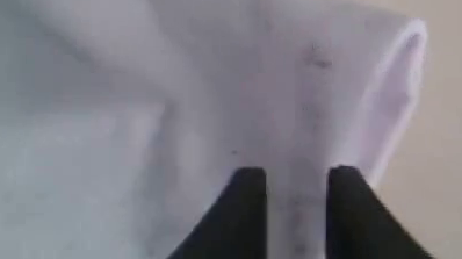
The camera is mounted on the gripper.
Operator: to reach the hem at (409, 41) the gripper should move how much each direction in its frame
(in m) Digits only. Use signs: + is right and down and forward.
Robot: 0.036, -0.013, 0.068
